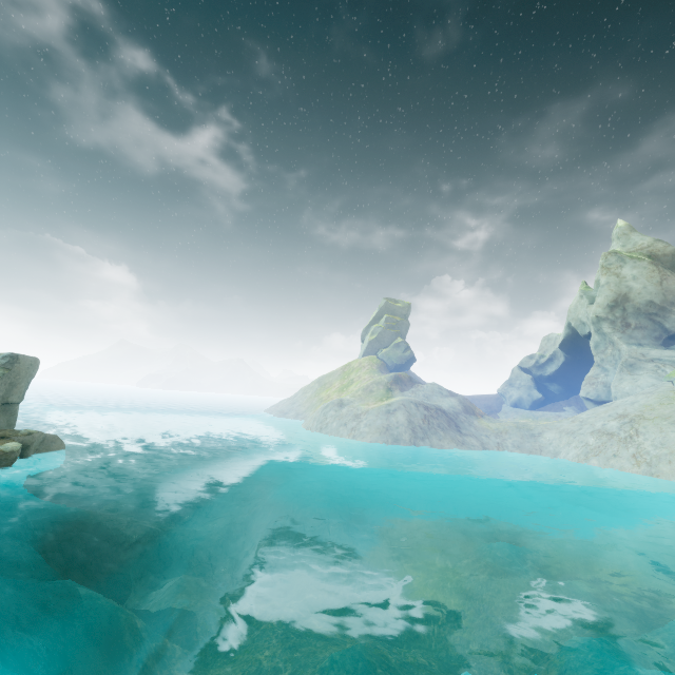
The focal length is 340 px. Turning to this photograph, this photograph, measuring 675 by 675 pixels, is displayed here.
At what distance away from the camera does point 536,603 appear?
1658 centimetres

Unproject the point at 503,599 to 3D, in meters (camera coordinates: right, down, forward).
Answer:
(8.58, 13.54, 17.44)

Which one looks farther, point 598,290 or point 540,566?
point 598,290

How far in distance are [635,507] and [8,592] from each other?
113 ft

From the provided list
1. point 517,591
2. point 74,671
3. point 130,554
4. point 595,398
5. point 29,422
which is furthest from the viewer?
point 29,422

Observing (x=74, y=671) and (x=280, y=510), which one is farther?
(x=280, y=510)

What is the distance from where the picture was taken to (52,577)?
1359 cm

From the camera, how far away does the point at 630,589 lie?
58.5 feet

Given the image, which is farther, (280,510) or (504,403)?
(504,403)

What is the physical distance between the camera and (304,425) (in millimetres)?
42906

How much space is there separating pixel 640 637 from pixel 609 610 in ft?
9.86

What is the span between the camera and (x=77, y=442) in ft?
180

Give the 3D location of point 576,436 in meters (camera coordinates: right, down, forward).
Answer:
(23.18, 9.57, 32.75)

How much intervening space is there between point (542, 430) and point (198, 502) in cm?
3544

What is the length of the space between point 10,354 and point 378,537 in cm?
2605

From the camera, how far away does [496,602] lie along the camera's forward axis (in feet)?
57.3

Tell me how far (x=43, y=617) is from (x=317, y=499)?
1775 cm

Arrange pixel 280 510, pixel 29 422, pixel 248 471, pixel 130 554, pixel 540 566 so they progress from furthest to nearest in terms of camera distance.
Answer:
pixel 29 422 > pixel 248 471 > pixel 280 510 > pixel 130 554 > pixel 540 566

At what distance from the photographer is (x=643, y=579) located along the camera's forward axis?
18.3 metres

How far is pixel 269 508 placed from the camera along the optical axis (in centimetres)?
2628

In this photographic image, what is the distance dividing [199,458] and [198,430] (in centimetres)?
1212

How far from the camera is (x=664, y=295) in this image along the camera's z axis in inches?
1668

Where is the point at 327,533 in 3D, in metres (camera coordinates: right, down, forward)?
(-0.69, 13.42, 23.16)
